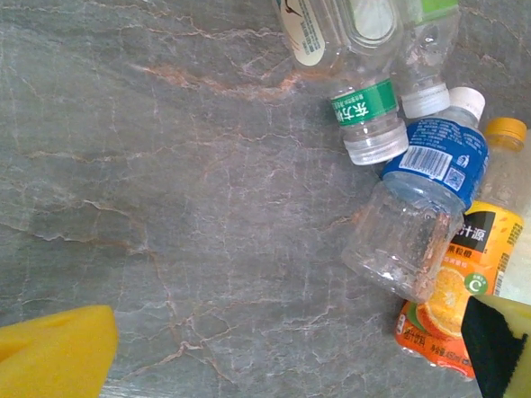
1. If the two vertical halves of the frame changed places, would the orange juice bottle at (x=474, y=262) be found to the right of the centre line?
no
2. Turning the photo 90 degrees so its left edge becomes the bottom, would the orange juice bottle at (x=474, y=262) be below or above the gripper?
above
